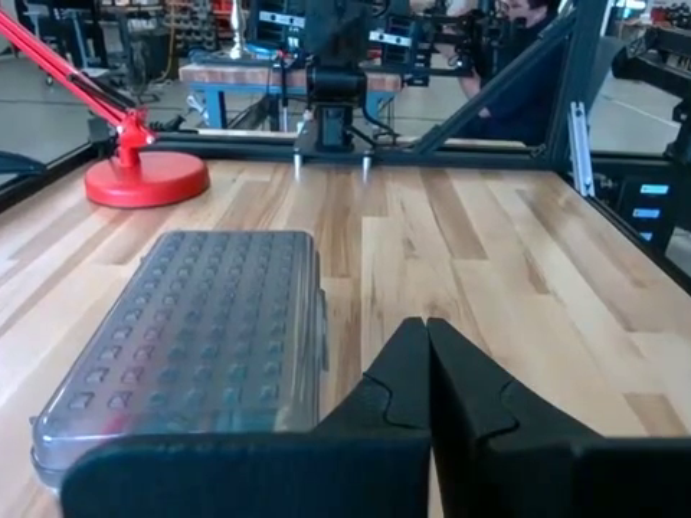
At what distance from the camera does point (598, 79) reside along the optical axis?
65.5 centimetres

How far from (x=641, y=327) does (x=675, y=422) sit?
106 millimetres

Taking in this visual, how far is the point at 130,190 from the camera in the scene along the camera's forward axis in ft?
1.88

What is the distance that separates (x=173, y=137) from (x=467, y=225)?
487 mm

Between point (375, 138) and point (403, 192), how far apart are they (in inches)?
6.40

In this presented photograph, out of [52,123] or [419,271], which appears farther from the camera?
[52,123]

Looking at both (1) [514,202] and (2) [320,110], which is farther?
(2) [320,110]

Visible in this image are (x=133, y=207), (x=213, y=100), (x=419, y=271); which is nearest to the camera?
(x=419, y=271)

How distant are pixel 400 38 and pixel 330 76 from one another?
157 mm

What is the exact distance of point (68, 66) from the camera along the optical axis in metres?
0.56

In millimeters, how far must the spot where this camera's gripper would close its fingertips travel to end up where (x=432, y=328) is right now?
11

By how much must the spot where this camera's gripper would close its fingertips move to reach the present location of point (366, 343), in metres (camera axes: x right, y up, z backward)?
(-0.004, -0.045, -0.251)

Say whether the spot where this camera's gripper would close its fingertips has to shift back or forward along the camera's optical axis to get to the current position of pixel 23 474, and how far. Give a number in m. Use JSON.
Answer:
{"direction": "forward", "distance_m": 0.159}

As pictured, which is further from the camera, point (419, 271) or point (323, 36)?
point (323, 36)

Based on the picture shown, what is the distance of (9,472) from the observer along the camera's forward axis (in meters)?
0.27

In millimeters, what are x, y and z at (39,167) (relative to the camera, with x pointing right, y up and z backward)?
(-386, 116, -628)

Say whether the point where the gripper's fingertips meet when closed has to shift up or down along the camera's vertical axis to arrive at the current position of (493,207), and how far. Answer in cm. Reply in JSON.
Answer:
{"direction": "up", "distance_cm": 8.6}

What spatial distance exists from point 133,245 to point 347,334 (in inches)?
10.52

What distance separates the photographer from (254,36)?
0.53 meters

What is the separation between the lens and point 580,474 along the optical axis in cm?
3.5

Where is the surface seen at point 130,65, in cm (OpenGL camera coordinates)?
(-164.1, 148.8, -374.0)

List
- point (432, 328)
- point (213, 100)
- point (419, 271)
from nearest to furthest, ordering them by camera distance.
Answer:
point (432, 328)
point (419, 271)
point (213, 100)

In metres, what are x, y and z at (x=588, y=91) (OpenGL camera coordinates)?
(0.360, 0.249, -0.659)

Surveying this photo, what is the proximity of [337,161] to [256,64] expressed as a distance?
1016 millimetres

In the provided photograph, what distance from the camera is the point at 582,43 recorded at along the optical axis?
25.14 inches

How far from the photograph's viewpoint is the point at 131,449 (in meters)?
0.04

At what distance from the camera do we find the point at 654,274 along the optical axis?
44.3 cm
